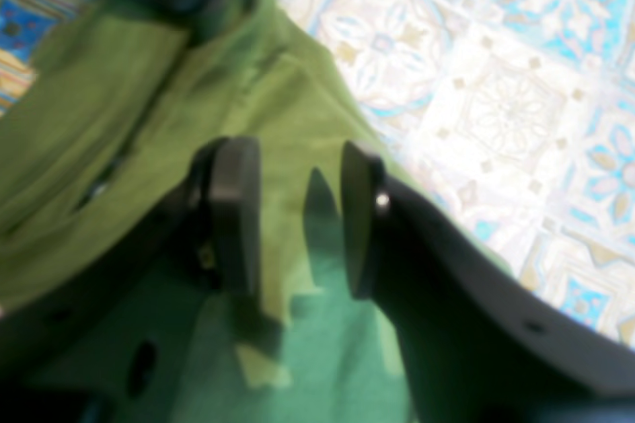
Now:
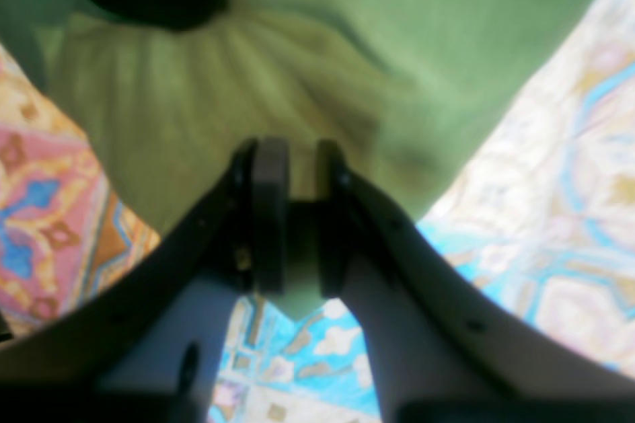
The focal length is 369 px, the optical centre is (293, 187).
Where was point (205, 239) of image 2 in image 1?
on the gripper
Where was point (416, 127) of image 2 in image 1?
[353, 407]
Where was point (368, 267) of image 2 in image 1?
on the gripper
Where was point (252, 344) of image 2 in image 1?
out of view
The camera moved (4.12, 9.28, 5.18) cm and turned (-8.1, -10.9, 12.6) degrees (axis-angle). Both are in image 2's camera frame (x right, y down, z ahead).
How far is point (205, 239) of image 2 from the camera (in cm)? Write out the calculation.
Match in image 1: it moves with the camera, so can't triangulate
Depth by eye ≈ 7.8 cm
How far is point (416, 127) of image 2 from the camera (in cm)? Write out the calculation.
Match in image 1: (353, 407)
Lens distortion: small
Corrected for the turn = (353, 407) rotated by (8.1, 10.9, -12.6) degrees = (463, 327)
Parallax in y = 327 - 127 = 200 px
Pixels from centre = 327 - 187 = 140 px
Depth = (focal length × move down - pixels from centre × move ahead) / parallax = (369 × 9.28 - 140 × 5.18) / 200 = (3424.32 - 725.2) / 200 = 2699.12 / 200 = 13.5 cm
